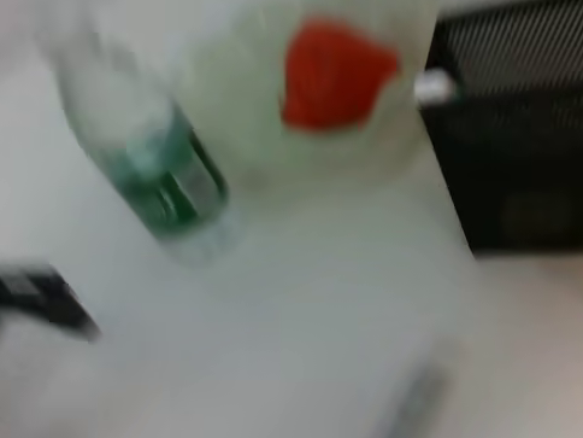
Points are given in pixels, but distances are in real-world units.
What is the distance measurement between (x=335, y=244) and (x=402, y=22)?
185 mm

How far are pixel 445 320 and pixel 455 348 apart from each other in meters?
0.02

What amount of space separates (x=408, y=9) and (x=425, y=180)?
0.15 m

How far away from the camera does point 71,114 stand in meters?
0.38

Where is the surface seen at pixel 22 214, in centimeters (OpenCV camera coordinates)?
(-19.7, -0.4, 53.8)

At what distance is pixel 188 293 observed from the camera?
41.6 cm

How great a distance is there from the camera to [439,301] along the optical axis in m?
0.36

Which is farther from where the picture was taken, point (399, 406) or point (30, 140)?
point (30, 140)

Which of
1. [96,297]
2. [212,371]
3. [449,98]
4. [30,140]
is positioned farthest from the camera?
[30,140]

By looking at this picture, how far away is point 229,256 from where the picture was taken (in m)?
0.43

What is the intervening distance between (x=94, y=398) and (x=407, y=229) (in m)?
0.19

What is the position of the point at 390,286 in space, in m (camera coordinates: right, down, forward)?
(0.051, 0.034, 0.371)

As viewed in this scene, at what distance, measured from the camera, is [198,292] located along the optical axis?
1.360 ft

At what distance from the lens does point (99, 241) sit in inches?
18.93

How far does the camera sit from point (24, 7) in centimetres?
84.4

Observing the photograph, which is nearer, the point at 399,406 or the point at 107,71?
the point at 399,406

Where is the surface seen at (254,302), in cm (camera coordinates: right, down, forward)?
(-2.0, 4.5, 39.5)

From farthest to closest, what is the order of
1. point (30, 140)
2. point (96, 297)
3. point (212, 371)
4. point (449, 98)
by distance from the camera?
point (30, 140)
point (96, 297)
point (212, 371)
point (449, 98)

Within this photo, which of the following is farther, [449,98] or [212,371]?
[212,371]

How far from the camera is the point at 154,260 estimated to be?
44.8 cm

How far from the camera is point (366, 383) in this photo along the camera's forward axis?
0.34 m

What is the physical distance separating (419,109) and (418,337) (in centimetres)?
10.8

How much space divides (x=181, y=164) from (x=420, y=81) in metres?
0.15
